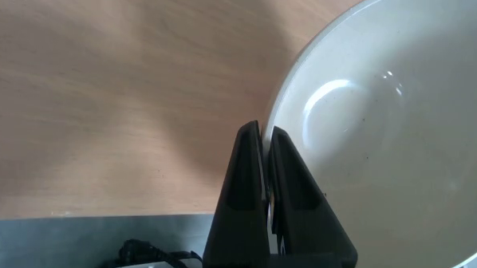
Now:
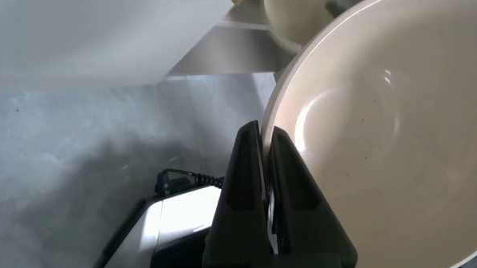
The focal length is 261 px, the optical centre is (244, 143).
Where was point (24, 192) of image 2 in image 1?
[2, 238]
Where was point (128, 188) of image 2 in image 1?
[93, 249]
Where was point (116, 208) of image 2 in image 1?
[77, 266]
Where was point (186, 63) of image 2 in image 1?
hidden
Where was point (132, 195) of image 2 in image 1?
[95, 256]
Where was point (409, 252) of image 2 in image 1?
out of view
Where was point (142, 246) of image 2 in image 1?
out of view
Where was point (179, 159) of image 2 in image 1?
[146, 230]
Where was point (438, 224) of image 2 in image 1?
out of view
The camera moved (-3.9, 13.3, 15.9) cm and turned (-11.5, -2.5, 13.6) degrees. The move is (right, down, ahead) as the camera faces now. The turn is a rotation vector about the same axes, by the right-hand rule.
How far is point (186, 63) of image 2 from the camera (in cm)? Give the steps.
Same point in image 1: hidden, so can't triangulate
Depth ≈ 65.4 cm
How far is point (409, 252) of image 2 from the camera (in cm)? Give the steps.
Same point in image 1: out of view, so can't triangulate
Depth ≈ 14.8 cm
